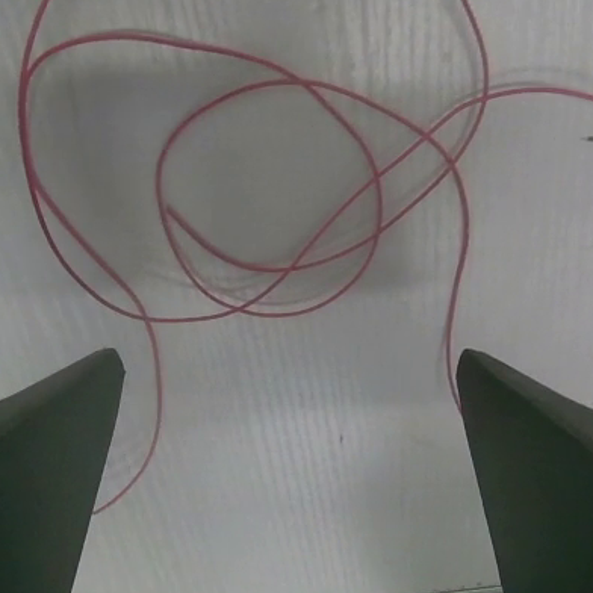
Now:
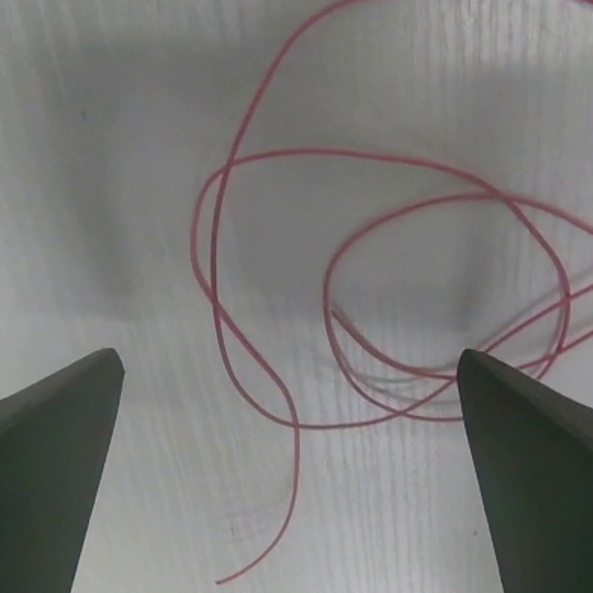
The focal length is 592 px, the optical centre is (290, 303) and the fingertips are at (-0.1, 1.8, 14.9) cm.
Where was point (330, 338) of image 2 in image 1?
[168, 237]
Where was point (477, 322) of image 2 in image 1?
[301, 209]
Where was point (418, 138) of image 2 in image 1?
[217, 28]
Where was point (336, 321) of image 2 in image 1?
[172, 219]
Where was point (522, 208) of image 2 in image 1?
[321, 91]
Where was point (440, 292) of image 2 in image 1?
[263, 182]
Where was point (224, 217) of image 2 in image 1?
[39, 107]
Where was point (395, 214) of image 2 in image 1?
[210, 105]
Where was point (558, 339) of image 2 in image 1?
[377, 219]
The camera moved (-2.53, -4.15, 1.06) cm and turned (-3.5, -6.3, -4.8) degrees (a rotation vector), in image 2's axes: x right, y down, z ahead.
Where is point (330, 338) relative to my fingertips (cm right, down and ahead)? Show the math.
In image 1: (168, 237)
Lens distortion: small
Without the rotation = (168, 237) rotated by (3.5, 6.3, 4.8) degrees = (241, 194)
Parallax in y = 194 - 338 = -144 px
Pixels from centre = 194 - 303 = -109 px
Depth = (focal length * move down - pixels from centre * move ahead) / parallax = (592 * (-4.15) - (-109) * 1.06) / (-144) = (-2456.8 - (-115.54)) / (-144) = -2341.26 / (-144) = 16.3 cm
Right of the camera = (x - centre x) * depth / focal length = (330 - 290) * 16.3 / 592 = 1.1 cm
Down from the camera = (y - centre y) * depth / focal length = (338 - 303) * 16.3 / 592 = 1.0 cm
From the fingertips = (right, down, depth) - fingertips = (1.1, 1.0, 16.3) - (-0.1, 1.8, 14.9) = (1.2, -0.8, 1.4) cm
If I closed now, would that point be between the fingertips? maybe
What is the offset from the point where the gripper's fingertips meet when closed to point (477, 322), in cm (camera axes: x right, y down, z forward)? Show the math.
In image 1: (301, 209)
Lens distortion: small
Without the rotation = (301, 209) rotated by (3.5, 6.3, 4.8) degrees = (377, 175)
Parallax in y = 175 - 322 = -147 px
Pixels from centre = 175 - 303 = -128 px
Depth = (focal length * move down - pixels from centre * move ahead) / parallax = (592 * (-4.15) - (-128) * 1.06) / (-147) = (-2456.8 - (-135.68)) / (-147) = -2321.12 / (-147) = 15.8 cm
Right of the camera = (x - centre x) * depth / focal length = (477 - 290) * 15.8 / 592 = 5.0 cm
Down from the camera = (y - centre y) * depth / focal length = (322 - 303) * 15.8 / 592 = 0.5 cm
From the fingertips = (right, down, depth) - fingertips = (5.0, 0.5, 15.8) - (-0.1, 1.8, 14.9) = (5.1, -1.3, 0.9) cm
If I closed now, would that point be between the fingertips? no
